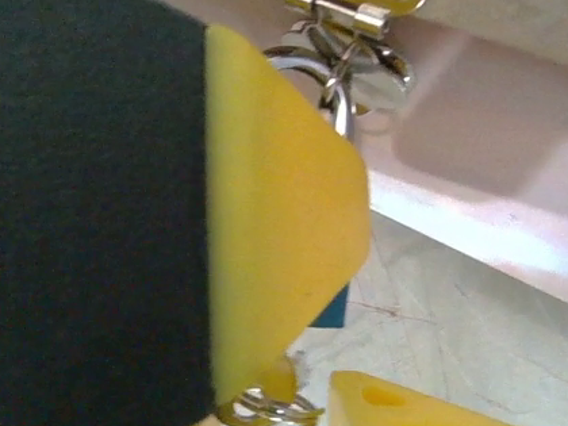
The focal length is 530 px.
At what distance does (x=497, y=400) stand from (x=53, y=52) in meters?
0.170

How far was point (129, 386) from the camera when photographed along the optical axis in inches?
1.79

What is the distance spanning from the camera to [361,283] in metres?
0.187

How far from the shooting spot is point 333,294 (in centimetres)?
6.7

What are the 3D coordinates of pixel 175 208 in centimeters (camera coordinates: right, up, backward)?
(-1.0, 0.0, -4.7)

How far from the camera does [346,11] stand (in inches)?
2.93

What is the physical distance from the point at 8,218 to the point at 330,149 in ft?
0.127

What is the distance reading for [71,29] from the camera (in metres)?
0.043

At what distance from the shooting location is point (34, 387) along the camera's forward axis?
42mm

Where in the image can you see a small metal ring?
(272, 411)

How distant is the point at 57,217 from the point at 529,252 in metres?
0.097

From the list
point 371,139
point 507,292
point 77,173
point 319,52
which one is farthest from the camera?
point 507,292

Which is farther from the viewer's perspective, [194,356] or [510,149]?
[510,149]

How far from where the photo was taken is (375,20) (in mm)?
73

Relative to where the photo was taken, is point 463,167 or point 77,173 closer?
point 77,173

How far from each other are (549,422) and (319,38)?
0.474 ft

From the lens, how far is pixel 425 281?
0.595ft

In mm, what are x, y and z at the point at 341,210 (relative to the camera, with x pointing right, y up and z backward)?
(7, 0, -70)
